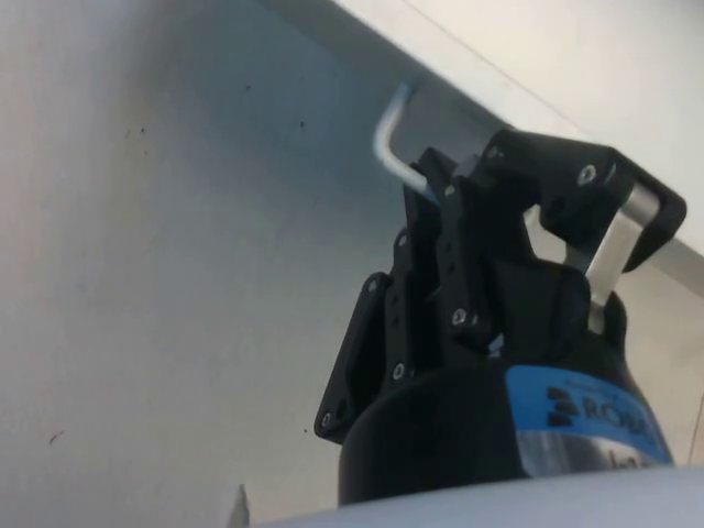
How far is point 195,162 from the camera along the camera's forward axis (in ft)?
1.659

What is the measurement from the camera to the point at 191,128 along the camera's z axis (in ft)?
1.642

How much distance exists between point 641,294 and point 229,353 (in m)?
0.345

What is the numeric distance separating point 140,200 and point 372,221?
0.178 metres

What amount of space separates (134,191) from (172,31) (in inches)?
4.71

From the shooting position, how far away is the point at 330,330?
0.543 meters

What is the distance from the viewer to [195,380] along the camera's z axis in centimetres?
53.9

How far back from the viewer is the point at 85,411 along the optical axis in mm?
536

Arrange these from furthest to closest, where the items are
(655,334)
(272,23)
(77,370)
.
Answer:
(655,334) > (77,370) > (272,23)

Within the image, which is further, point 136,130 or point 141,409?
point 141,409

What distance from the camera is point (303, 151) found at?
51.2 cm

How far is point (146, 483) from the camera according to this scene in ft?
1.813

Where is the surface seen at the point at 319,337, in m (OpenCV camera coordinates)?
(-0.028, 0.050, 0.543)

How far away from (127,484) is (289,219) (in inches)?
10.06

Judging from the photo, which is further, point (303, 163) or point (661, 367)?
point (661, 367)

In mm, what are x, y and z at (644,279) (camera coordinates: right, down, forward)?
(241, 3, 561)

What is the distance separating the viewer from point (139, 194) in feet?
1.660
